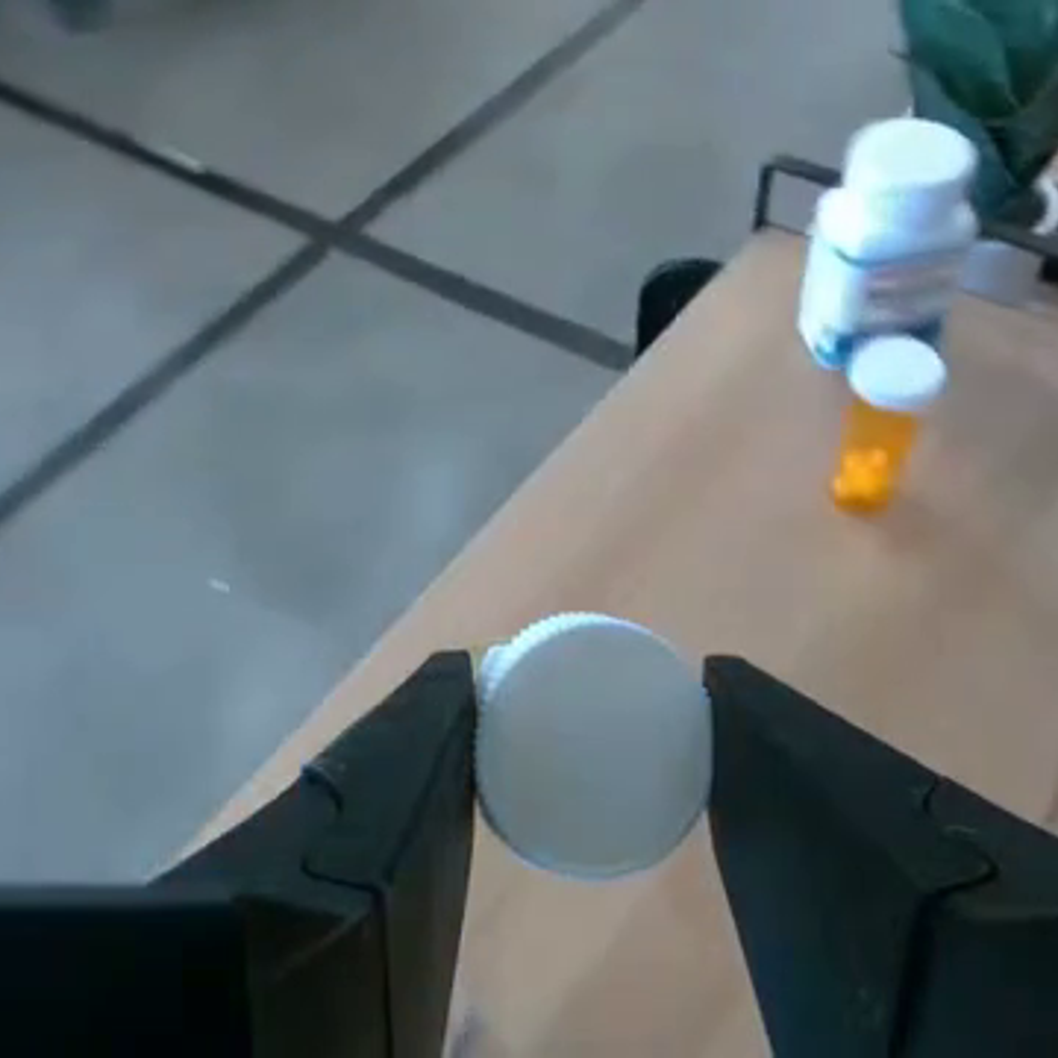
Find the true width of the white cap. 2.3 cm
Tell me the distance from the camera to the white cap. 9.1 cm
